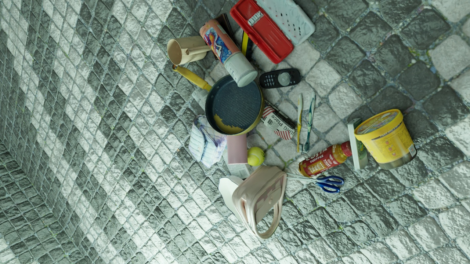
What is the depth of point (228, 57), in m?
0.973
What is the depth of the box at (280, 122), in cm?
104.9
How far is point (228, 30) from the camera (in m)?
1.064
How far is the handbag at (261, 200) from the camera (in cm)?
110.5
